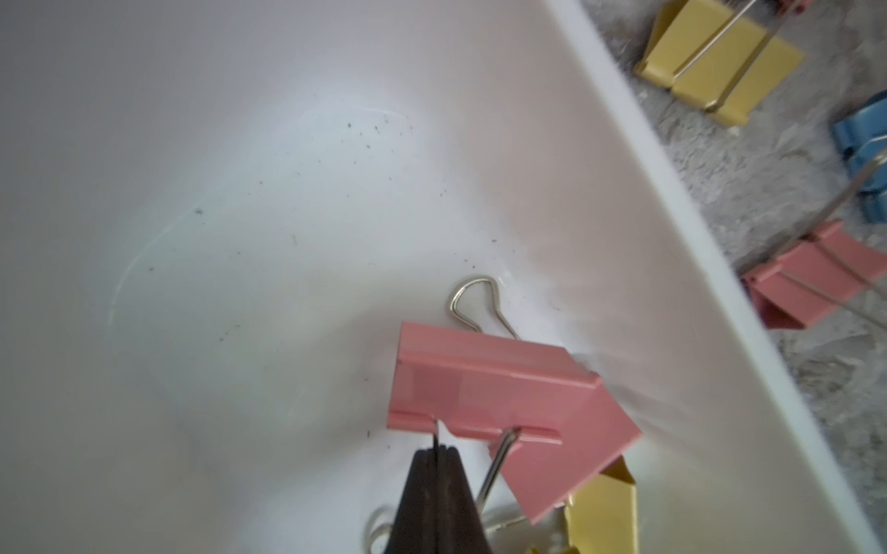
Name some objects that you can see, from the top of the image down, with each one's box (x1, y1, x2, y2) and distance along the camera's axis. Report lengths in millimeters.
yellow binder clip: [635, 0, 803, 126]; 111 mm
yellow binder clip: [564, 457, 639, 554]; 114 mm

